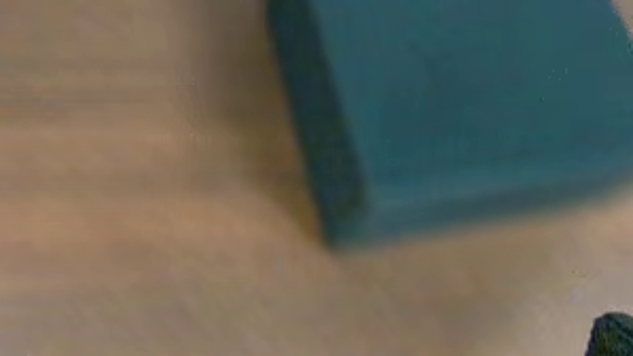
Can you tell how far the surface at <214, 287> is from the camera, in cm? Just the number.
39.1
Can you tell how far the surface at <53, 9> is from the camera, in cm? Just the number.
43.0
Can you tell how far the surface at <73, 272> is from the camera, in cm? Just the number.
37.4
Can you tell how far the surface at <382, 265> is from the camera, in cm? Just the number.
42.2
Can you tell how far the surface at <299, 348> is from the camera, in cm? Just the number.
39.2
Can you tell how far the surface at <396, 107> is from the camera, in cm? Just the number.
36.6
